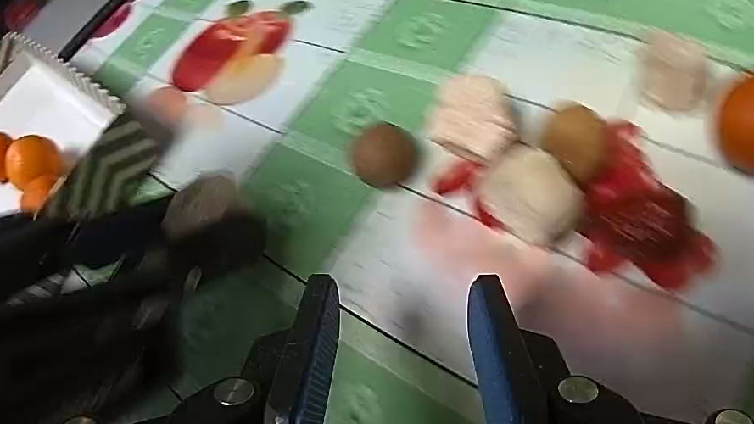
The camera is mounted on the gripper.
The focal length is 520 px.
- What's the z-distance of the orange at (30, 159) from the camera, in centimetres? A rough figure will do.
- Roughly 23 centimetres from the viewpoint.
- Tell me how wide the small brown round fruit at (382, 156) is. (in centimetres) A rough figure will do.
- It's about 2 centimetres across.
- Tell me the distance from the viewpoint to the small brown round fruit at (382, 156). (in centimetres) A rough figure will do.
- The camera is 17 centimetres from the small brown round fruit at (382, 156).
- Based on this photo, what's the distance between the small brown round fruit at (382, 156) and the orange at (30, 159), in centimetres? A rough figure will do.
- Straight line: 20 centimetres.
